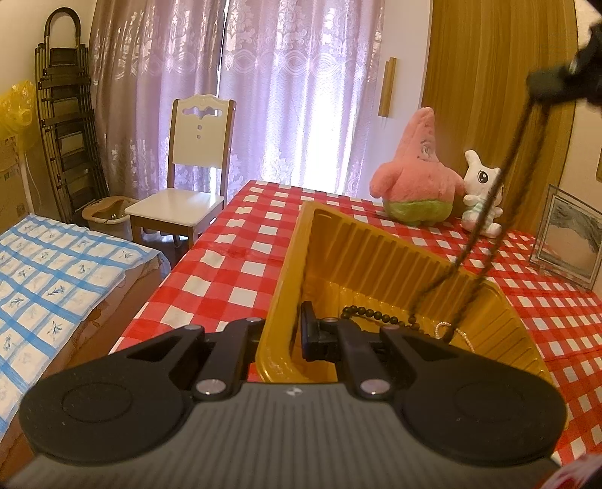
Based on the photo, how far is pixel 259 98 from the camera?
133.0 cm

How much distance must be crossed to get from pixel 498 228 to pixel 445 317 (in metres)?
0.386

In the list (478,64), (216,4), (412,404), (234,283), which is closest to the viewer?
(412,404)

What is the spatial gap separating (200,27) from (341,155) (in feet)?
3.566

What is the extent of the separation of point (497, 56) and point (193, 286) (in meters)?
0.781

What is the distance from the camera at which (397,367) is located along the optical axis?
74 mm

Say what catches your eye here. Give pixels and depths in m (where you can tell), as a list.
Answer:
- white chair (180, 204): 1.326 m
- white pearl strand (465, 338)
- blue checked bed (49, 271)
- pink star plush (418, 177): 0.488 m
- dark bead strand (371, 313)
- white rabbit plush (482, 196): 0.509 m

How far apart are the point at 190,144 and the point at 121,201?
2.311 feet

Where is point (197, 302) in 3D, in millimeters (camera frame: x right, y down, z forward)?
(-101, 68, 278)

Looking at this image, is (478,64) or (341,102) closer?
(478,64)

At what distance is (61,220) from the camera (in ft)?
4.378

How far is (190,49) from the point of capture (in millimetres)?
1225

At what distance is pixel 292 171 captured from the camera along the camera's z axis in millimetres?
1499

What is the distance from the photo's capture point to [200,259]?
34.4 cm

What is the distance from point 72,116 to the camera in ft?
4.334

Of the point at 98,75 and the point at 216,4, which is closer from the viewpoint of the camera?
the point at 216,4

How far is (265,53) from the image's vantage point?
48.11 inches

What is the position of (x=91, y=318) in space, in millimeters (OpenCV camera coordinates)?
(-511, 201, 554)
